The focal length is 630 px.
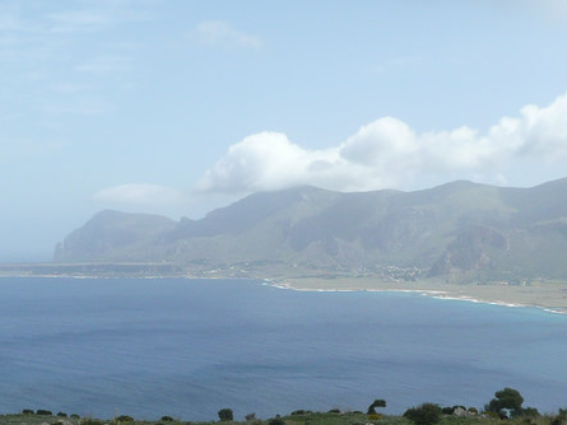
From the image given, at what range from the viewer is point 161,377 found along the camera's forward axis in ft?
248

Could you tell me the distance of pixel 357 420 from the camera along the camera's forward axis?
2930cm

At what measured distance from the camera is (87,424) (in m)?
24.7

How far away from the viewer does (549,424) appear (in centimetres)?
2380

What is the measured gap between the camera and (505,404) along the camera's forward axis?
35.1m
